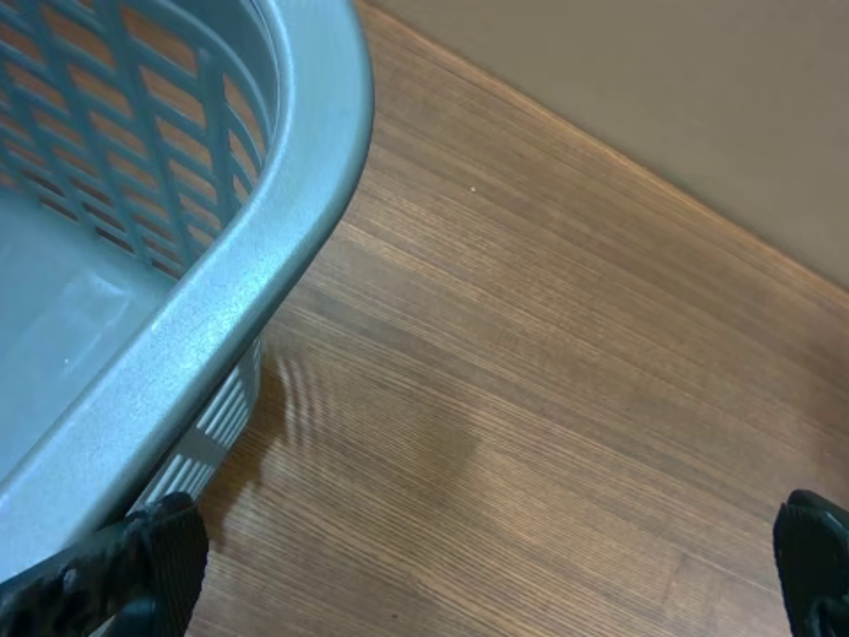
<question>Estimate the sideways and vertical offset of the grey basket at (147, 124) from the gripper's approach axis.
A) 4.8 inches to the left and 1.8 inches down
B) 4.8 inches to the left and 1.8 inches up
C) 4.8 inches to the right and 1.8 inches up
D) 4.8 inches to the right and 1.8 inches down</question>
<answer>B</answer>
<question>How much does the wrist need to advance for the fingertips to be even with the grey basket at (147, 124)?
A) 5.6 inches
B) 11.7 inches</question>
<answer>A</answer>
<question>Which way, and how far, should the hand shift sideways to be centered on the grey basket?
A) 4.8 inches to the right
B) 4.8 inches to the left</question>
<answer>B</answer>
